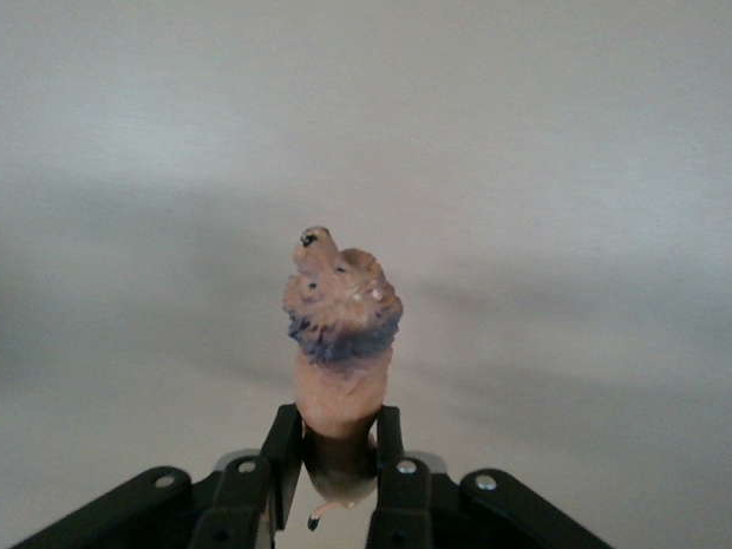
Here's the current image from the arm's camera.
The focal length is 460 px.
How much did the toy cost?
The photo can't show that.
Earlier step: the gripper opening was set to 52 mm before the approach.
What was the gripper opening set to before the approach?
It was set to 52 mm.
Give me the range from the camera to the lion statue seen at x=338, y=345. Report lengths in cm. Number only.
11.4
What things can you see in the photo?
I can see a small toy lion and the two black jaws of a gripper, against a plain grey surface.
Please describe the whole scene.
A black gripper is holding a small tan lion figure with a darker mane between its two jaws. The lion is seen from above its back, with its tail hanging near the bottom. Behind it is a plain, pale grey surface with soft shadows and no other objects.
Can you tell me which is farther away, pixel x=475, y=268 or pixel x=446, y=483?
pixel x=475, y=268
